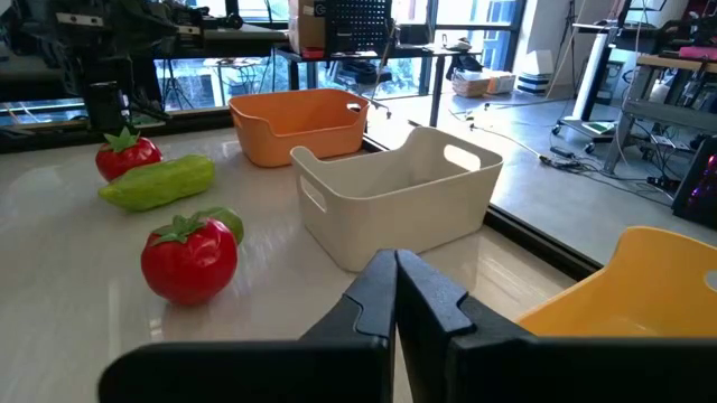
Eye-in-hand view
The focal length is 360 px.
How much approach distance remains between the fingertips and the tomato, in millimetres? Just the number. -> 132
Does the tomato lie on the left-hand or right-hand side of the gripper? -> left
